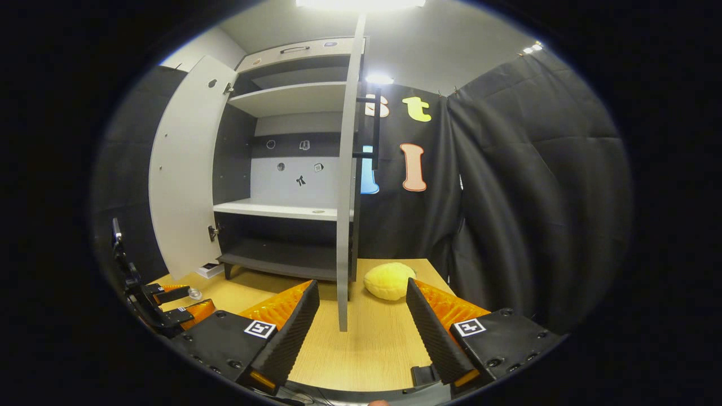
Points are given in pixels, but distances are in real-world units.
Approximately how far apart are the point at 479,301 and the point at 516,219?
50.4cm

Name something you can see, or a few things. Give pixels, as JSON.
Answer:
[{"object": "table", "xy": [371, 344]}, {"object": "dark bar handle", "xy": [375, 127]}]

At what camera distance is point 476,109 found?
763mm

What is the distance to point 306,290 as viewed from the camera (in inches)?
4.81

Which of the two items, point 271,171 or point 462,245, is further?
point 462,245

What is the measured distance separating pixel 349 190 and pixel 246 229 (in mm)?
700

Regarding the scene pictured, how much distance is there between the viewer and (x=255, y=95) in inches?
17.30

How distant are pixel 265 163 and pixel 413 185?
750 mm

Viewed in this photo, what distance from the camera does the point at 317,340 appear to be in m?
0.352

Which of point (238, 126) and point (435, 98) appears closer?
point (238, 126)

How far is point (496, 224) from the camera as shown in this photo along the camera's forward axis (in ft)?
2.219

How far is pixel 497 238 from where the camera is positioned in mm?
656

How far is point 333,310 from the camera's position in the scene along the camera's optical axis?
49.4 cm

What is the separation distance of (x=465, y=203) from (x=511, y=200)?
1.070 feet

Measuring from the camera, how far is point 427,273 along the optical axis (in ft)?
2.570

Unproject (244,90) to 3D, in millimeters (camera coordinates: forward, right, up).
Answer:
(465, -482, 544)

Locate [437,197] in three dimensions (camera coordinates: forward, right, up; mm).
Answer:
(950, 433, 64)

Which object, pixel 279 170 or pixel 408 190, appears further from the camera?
pixel 408 190
